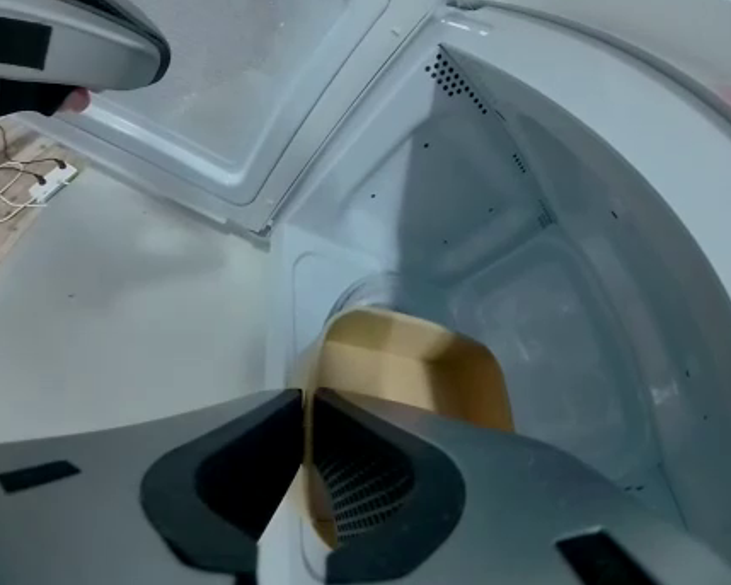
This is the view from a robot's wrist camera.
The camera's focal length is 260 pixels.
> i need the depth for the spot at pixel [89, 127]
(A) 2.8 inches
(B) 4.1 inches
B
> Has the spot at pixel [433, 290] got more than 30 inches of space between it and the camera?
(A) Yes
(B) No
B
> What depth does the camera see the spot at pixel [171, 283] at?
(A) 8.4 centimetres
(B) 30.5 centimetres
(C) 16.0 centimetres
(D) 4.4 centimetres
C
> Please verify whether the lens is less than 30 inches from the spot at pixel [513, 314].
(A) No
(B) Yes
B
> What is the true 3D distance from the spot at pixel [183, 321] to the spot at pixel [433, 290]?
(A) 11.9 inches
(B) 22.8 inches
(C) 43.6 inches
A
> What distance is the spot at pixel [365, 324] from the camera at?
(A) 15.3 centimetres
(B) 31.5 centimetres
A
